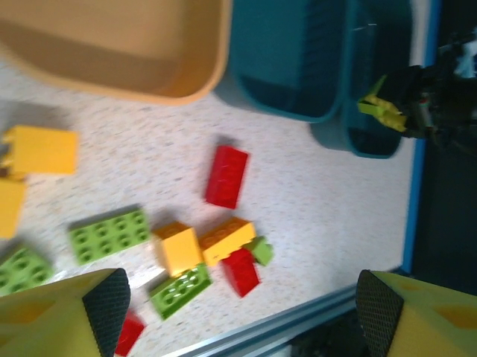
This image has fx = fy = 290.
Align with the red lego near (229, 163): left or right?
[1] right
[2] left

[2]

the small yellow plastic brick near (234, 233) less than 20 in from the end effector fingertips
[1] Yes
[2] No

[1]

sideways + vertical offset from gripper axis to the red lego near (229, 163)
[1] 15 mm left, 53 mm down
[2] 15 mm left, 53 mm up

[1]

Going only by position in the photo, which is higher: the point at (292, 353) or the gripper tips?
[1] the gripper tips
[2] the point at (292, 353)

[1]

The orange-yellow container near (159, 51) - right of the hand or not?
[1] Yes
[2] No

[2]

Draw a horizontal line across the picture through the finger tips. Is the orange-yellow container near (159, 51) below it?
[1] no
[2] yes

[1]

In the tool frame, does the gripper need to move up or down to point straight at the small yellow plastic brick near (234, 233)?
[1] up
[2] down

[2]

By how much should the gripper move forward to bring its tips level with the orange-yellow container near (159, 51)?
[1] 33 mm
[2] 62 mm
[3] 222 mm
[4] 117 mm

[3]

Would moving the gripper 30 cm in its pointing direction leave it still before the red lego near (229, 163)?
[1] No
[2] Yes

[1]

